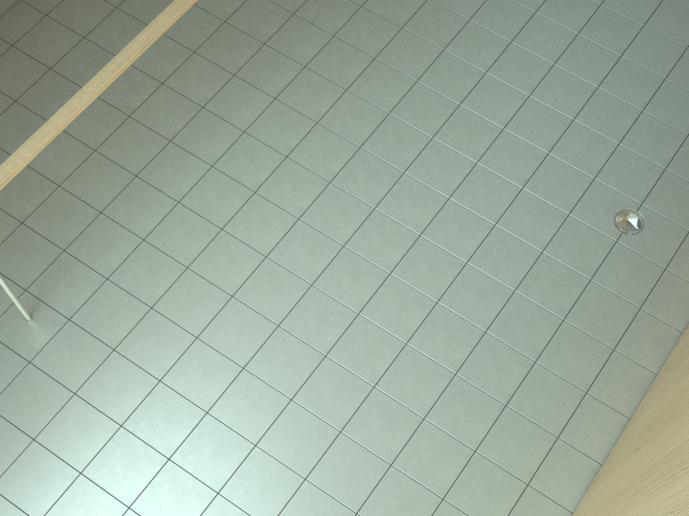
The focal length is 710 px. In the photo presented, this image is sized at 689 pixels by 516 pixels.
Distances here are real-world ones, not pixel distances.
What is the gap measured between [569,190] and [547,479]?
1869 mm

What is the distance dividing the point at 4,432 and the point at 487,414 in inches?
101

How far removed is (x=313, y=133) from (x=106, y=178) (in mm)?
1288

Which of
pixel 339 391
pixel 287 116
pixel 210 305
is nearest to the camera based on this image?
pixel 339 391

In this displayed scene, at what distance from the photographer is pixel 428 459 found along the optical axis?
142 inches

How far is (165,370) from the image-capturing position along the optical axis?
3854 mm

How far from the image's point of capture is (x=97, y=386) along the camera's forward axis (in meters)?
3.79

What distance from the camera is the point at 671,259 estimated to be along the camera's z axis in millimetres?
4389

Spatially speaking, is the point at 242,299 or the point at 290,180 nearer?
the point at 242,299

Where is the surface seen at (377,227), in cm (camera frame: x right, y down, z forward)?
(19, -16, 444)

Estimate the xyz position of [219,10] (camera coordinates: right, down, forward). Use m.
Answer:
(-0.83, -1.56, 5.37)

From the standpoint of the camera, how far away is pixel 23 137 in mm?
4714

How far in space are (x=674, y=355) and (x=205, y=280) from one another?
2603 millimetres

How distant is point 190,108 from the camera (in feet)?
16.1

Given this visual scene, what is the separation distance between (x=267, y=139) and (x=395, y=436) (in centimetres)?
209

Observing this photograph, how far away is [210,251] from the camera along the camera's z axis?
4301 millimetres

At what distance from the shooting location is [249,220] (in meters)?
4.43

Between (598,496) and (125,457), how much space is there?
236cm

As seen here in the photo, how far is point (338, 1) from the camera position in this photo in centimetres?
545

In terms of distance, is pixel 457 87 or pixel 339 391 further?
pixel 457 87

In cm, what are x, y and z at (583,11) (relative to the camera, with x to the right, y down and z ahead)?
(160, -157, 549)

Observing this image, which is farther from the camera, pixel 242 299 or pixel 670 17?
pixel 670 17

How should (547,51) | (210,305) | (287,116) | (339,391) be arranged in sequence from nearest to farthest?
(339,391), (210,305), (287,116), (547,51)
